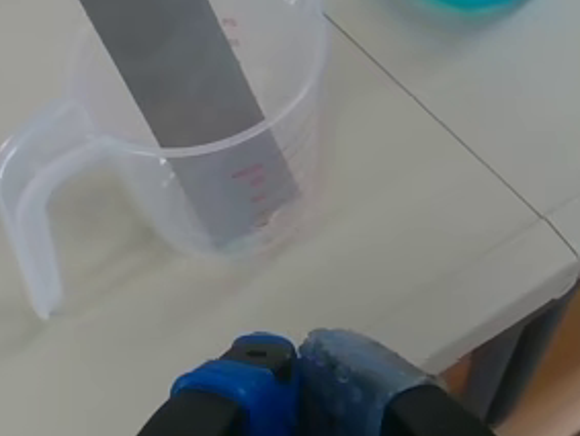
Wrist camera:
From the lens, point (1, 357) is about 12.6 inches away.
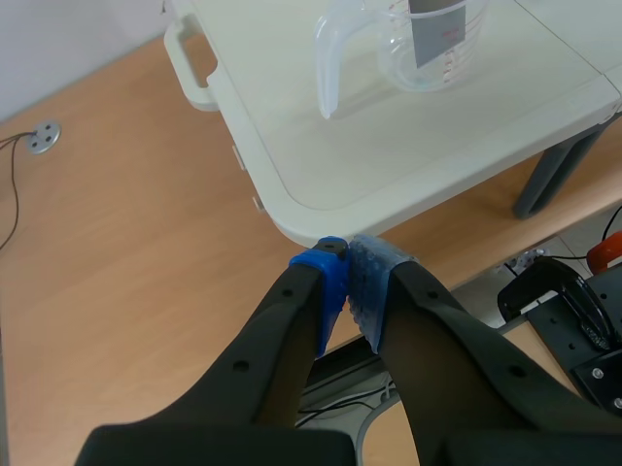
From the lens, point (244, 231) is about 22.0 inches away.
